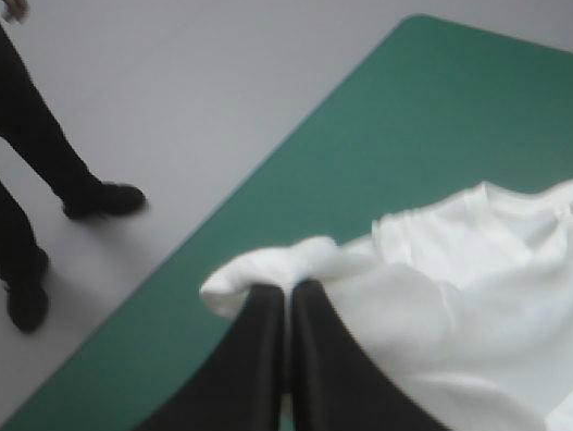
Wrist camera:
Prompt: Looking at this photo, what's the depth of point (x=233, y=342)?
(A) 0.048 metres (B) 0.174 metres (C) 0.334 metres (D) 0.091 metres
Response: (D)

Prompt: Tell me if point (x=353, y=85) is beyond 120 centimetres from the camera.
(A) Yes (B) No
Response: (B)

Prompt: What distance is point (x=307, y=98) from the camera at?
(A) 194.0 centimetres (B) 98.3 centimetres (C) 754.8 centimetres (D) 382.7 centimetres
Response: (A)

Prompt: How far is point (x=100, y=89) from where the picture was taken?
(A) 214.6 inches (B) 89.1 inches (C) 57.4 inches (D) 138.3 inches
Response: (B)

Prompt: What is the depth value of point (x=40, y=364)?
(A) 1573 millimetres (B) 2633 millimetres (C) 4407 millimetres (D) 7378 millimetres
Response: (A)

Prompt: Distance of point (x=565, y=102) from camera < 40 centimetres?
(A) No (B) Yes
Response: (A)

